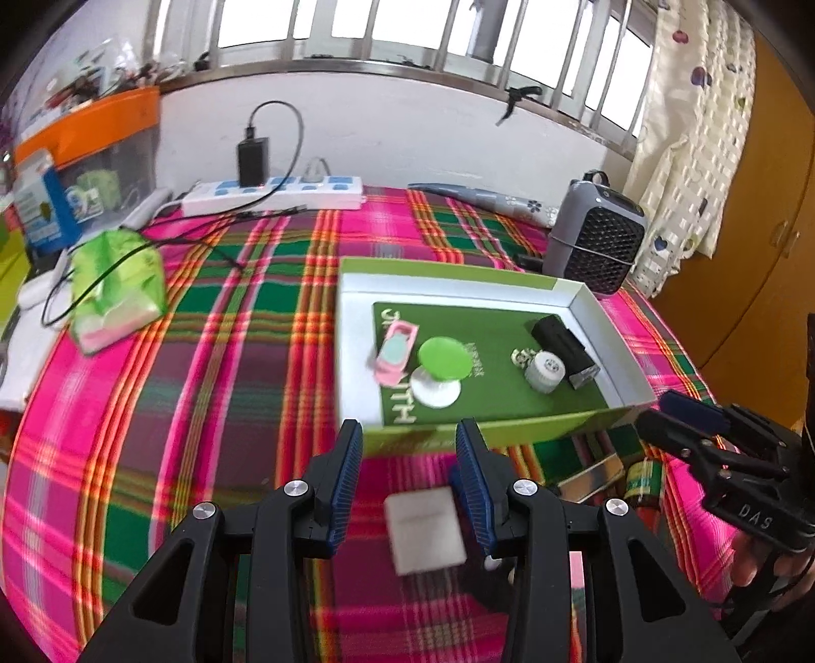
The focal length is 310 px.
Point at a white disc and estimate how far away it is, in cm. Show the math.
Position in the image: (436, 391)
Edges: (409, 380), (456, 399)
Size in pixels = √((456 - 409)² + (399 - 380)²) = 51 px
Physical size ≈ 3.3 cm
Distance from the camera = focal length × physical size / size in pixels = 310 × 3.3 / 51 = 20.1 cm
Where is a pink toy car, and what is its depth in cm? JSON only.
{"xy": [395, 351], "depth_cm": 19.2}
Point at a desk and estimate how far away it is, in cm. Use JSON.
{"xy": [214, 357], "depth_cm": 19.1}
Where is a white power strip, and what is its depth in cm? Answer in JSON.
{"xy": [275, 196], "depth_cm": 34.1}
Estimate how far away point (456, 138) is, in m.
0.517
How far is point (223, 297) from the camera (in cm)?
23.1
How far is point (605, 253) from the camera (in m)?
0.279
